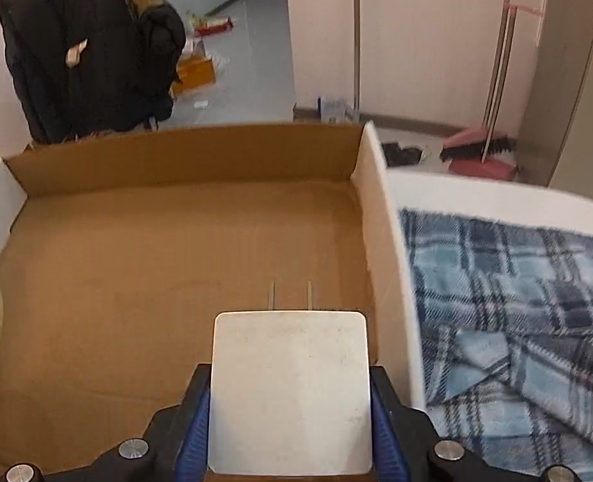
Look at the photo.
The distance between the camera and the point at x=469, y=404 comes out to 14.5 centimeters.
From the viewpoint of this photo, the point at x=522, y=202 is 22.7 centimeters away.
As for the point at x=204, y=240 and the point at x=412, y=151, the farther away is the point at x=412, y=151.
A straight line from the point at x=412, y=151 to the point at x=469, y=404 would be 139.3 centimeters long.
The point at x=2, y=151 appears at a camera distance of 142.0 centimeters.
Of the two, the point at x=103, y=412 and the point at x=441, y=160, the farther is the point at x=441, y=160.
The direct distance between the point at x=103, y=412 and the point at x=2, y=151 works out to 187.3 centimeters.
